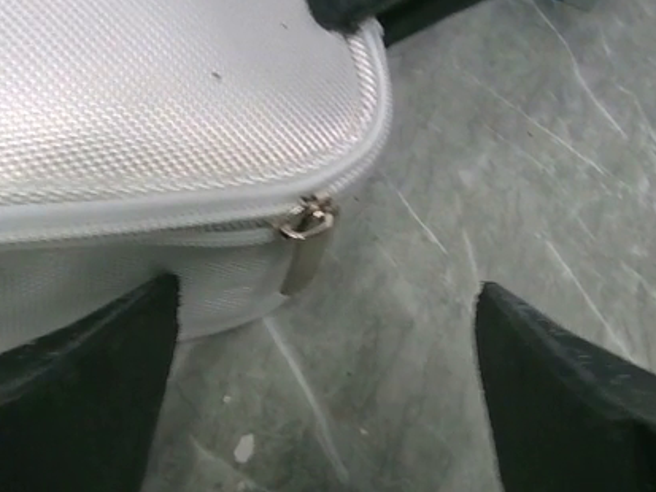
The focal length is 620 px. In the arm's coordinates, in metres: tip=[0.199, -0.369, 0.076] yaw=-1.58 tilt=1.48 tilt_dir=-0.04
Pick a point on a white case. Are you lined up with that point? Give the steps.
White case: at (99, 92)
Spot straight below the gripper: (266, 375)
Gap right in the image ~ -0.056 m
Gap up in the image ~ 0.016 m
Image right, in the arm's axes = (cos(yaw), sin(yaw)) = (cos(-1.58), sin(-1.58)) = (-0.009, -1.000)
Image up, in the arm's axes = (-sin(yaw), cos(yaw)) = (1.000, -0.009)
Move = gap right * image right + gap up * image up = -0.056 * (-0.009, -1.000) + 0.016 * (1.000, -0.009) = (0.017, 0.056) m
Goal = tip + move = (0.199, -0.369) + (0.017, 0.056) = (0.216, -0.313) m
Length of the move = sqrt(0.017**2 + 0.056**2) = 0.059 m
Lined up (within 0.02 m)? 0.059 >= 0.02, so no
